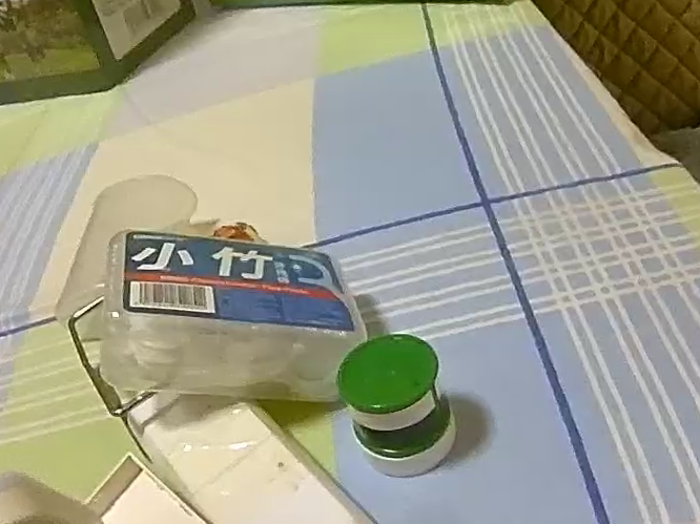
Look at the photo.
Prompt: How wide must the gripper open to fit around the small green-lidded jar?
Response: 2.7 centimeters

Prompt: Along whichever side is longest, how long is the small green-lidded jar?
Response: 4.4 centimeters

